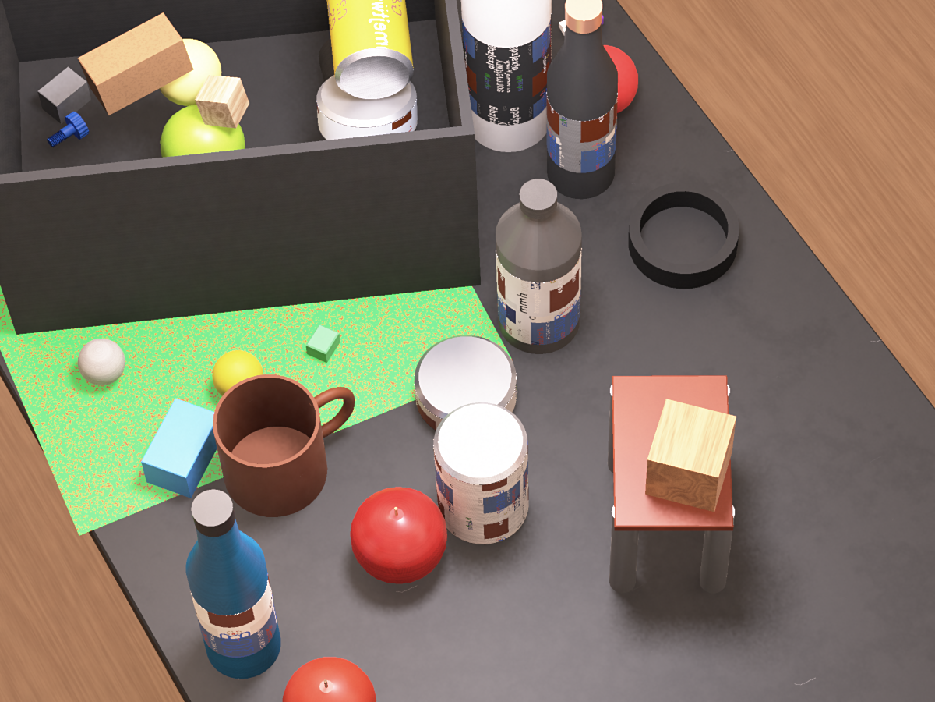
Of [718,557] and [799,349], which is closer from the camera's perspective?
[718,557]

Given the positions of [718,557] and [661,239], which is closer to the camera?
[718,557]

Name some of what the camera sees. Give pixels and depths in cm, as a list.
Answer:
- ball (234, 370): 220.3 cm

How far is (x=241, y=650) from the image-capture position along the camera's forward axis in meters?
2.06

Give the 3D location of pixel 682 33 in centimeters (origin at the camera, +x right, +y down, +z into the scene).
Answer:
(29.2, -42.9, 360.7)

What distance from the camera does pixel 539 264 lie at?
2.14 m

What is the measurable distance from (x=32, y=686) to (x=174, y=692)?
169mm

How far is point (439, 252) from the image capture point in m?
2.24

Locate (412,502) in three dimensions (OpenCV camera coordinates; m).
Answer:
(-0.043, 0.120, 2.104)

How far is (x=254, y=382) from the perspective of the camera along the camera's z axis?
215.3 centimetres

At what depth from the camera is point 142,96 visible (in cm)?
222.2

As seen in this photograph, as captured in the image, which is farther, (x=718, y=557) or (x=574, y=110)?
(x=574, y=110)

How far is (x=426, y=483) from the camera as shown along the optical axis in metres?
2.19

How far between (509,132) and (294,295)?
0.24m

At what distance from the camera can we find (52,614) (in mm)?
3178

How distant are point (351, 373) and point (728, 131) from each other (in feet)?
4.54

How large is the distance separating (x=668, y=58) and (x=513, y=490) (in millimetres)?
1588

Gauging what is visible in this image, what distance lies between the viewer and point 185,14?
7.851ft
